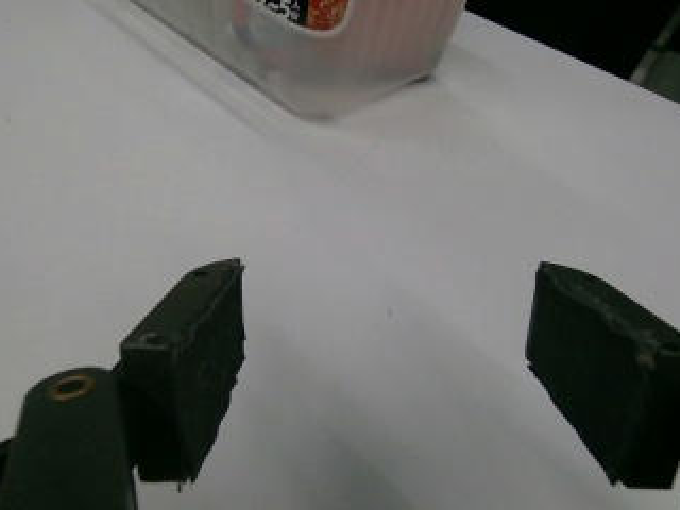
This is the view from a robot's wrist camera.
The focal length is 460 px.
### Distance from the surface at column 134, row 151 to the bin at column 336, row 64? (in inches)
4.2 inches

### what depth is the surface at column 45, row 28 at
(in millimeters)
286 millimeters, roughly.

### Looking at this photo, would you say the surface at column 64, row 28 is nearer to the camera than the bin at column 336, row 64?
No.

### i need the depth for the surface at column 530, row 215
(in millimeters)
Close to 232 millimeters.

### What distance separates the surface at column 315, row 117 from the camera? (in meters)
Roughly 0.262 meters.

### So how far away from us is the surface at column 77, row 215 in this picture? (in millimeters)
It's 188 millimeters away.

